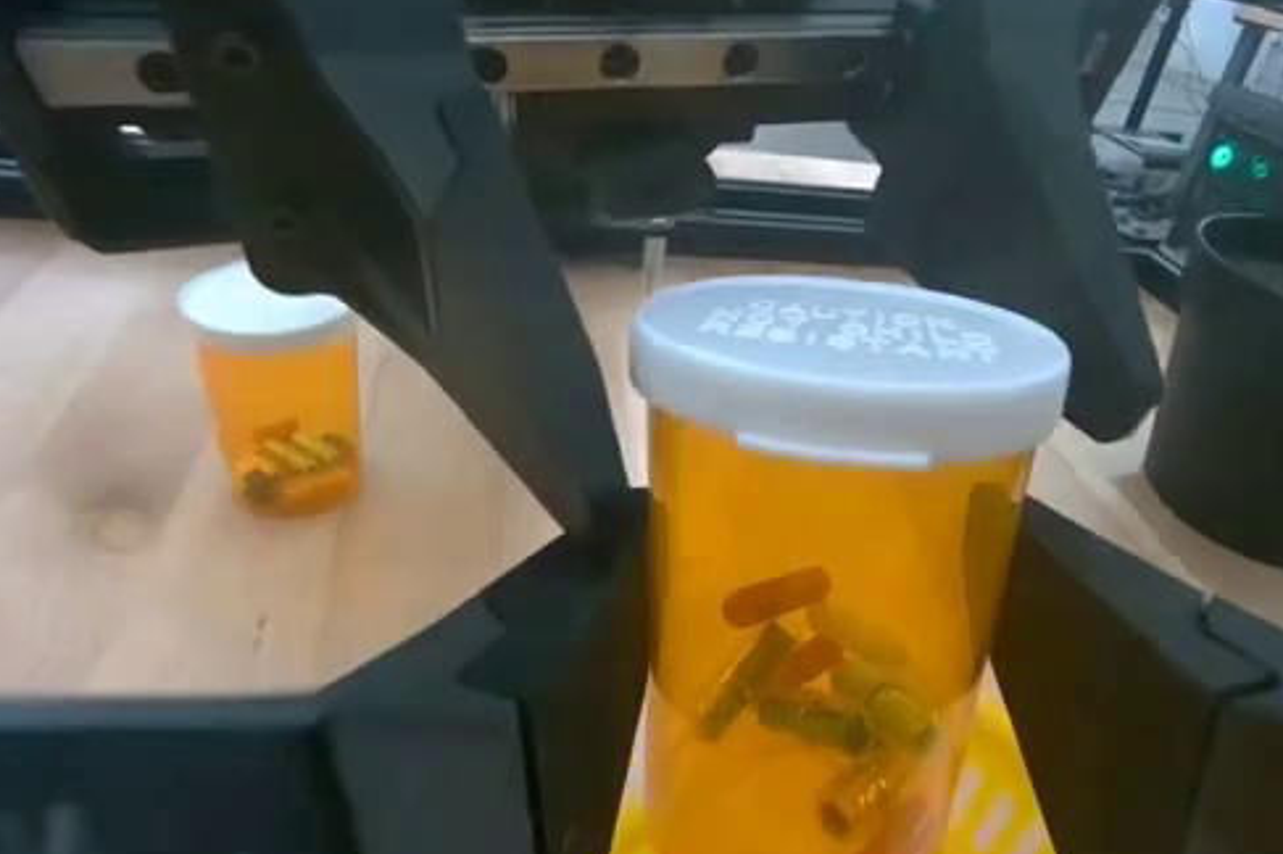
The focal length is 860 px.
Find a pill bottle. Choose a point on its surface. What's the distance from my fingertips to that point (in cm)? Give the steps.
Where the fingertips would meet: at (817, 541), depth ≈ 10.9 cm
Pill bottle: at (846, 581), depth ≈ 8.3 cm
Ahead = object depth − fingertip depth = 8.3 − 10.9 = -2.6 cm
Right of the fingertips ≈ 0.0 cm
Down from the fingertips ≈ -0.1 cm
Straight-line distance = √(ahead² + right² + down²) = √((-2.6)² + 0.0² + (-0.1)²) = 2.6 cm
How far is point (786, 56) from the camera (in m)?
0.138
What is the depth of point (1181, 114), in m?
3.635
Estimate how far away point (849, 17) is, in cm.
14.1
